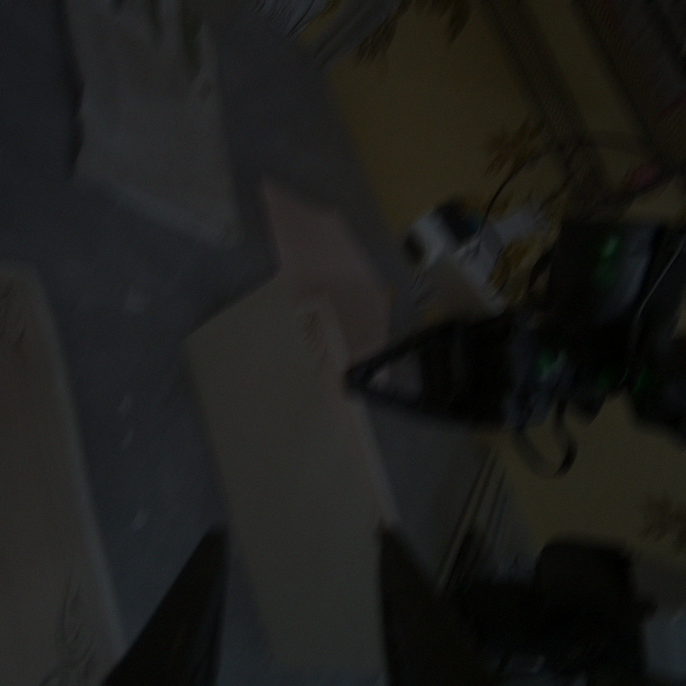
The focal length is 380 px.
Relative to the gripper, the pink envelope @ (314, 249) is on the right.
